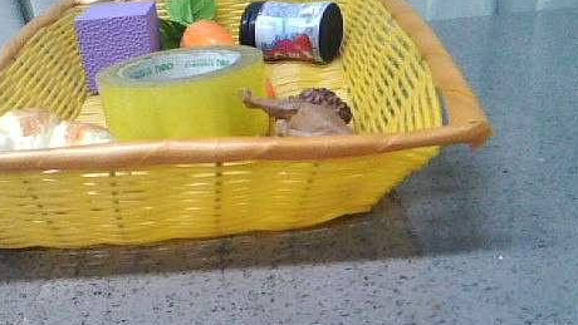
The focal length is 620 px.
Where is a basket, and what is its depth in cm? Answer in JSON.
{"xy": [160, 196], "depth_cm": 27.8}
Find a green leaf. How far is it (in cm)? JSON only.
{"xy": [189, 1], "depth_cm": 55.6}
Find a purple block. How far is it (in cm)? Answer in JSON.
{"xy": [118, 37], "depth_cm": 50.2}
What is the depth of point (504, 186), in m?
0.34
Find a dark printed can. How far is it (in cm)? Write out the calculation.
Pixel: (293, 29)
Edges: (240, 30), (343, 33)
Size in the image = √((343 - 240)² + (33 - 30)²) = 103 px
True size ≈ 8.8 cm
Distance from the camera = focal length · true size / size in the image = 620 · 8.8 / 103 = 53.0 cm
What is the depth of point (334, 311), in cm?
25.5
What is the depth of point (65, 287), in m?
0.29
